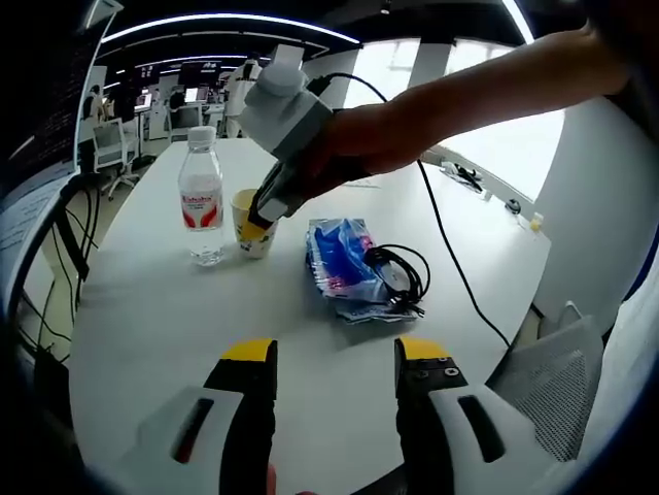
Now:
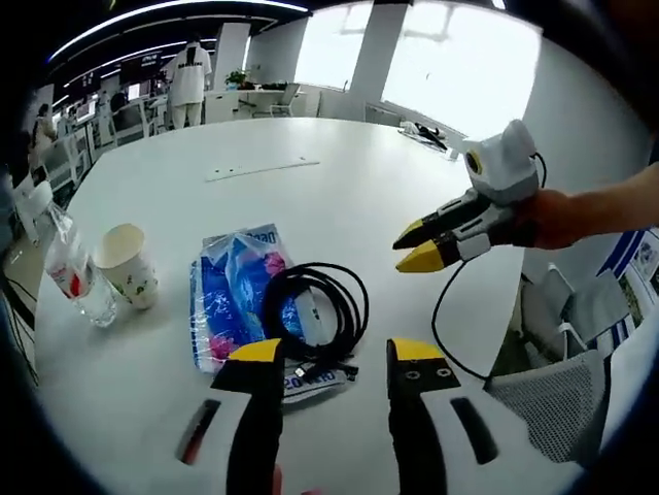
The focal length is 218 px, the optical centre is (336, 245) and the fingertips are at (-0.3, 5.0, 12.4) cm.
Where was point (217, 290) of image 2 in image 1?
[329, 250]
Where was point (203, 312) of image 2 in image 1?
[320, 261]
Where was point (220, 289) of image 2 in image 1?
[331, 250]
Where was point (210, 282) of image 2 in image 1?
[322, 245]
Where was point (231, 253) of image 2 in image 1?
[342, 227]
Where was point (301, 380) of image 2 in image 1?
[387, 311]
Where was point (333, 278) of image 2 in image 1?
[404, 258]
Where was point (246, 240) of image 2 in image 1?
[351, 223]
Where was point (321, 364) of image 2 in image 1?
[401, 304]
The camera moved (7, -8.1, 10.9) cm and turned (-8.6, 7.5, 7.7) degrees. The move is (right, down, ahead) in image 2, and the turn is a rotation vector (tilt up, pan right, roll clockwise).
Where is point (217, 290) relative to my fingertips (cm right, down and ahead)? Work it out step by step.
Match in image 1: (329, 250)
Lens distortion: too large to triangulate
Depth: about 19.3 cm
Right of the camera: about -11.9 cm
Down from the camera: about 4.5 cm
Offset = (right, down, depth) - fingertips = (-11.9, 4.5, 19.3) - (-0.3, 5.0, 12.4) = (-11.6, -0.5, 6.9) cm
If I closed now, would that point be between the fingertips? no
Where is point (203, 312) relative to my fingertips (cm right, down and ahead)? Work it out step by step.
Match in image 1: (320, 261)
Lens distortion: too large to triangulate
Depth: about 17.3 cm
Right of the camera: about -12.7 cm
Down from the camera: about 6.4 cm
Offset = (right, down, depth) - fingertips = (-12.7, 6.4, 17.3) - (-0.3, 5.0, 12.4) = (-12.4, 1.4, 4.9) cm
If I closed now, would that point be between the fingertips? no
